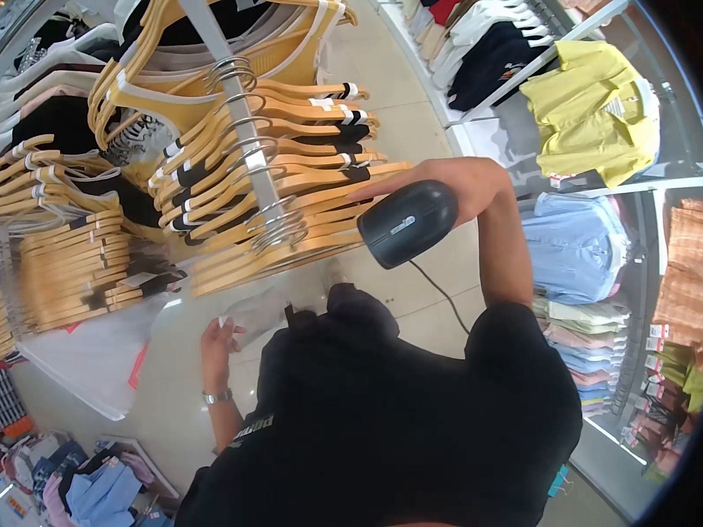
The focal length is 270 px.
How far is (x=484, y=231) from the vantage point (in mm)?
342

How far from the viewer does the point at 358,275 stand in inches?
53.70

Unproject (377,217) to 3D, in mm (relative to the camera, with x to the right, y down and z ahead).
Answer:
(26, -46, 264)

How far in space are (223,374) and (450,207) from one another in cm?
45.2

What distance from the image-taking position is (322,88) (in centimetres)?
34.2

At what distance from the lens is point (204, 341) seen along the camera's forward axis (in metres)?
0.442

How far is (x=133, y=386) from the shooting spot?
0.443 metres

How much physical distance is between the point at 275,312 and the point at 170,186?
0.472 metres

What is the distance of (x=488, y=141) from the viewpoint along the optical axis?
1230 millimetres

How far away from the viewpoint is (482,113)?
1.168 meters

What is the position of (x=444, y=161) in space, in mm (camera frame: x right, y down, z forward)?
(101, -107, 261)

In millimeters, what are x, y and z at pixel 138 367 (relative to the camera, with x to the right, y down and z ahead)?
(-510, 261, 468)

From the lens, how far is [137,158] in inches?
18.43

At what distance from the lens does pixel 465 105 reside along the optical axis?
1.114 metres
